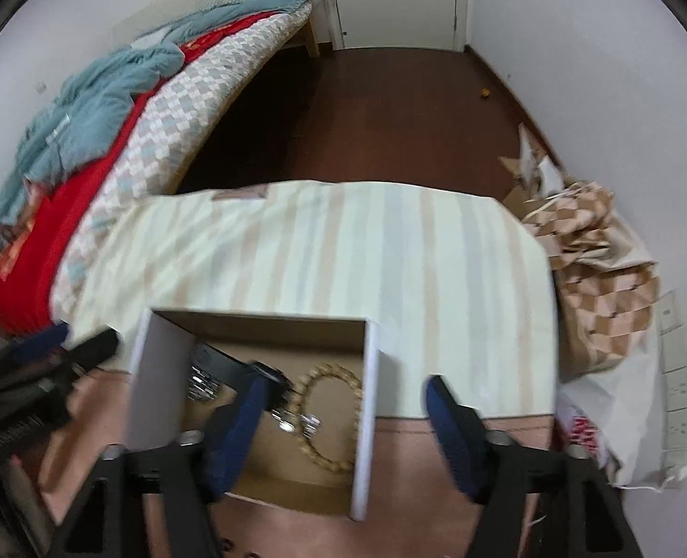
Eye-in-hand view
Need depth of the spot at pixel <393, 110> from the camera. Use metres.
1.13 metres
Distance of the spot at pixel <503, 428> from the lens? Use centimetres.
19 centimetres
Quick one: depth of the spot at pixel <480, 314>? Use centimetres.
23 centimetres
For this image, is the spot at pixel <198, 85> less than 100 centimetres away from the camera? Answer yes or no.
yes
